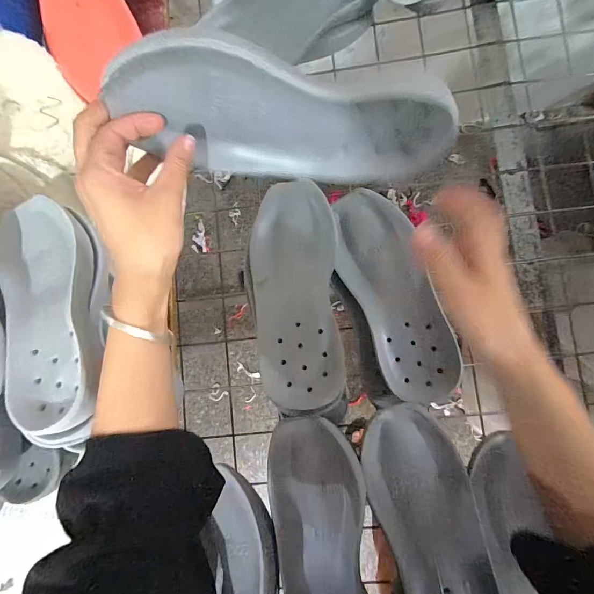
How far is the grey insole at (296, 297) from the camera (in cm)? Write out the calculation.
Edges: (286, 182), (302, 414)
True span ≈ 28.0 cm
Span in pixels = √((302 − 286)² + (414 − 182)²) = 233 px
Focal length ≈ 350 px
Depth = focal length × true span ÷ span in pixels = 350 × 28.0 ÷ 233 = 42.1 cm
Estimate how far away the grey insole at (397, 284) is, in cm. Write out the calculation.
Edges: (364, 188), (423, 405)
True span ≈ 28.1 cm
Span in pixels = √((423 − 364)² + (405 − 188)²) = 225 px
Depth = focal length × true span ÷ span in pixels = 350 × 28.1 ÷ 225 = 43.7 cm
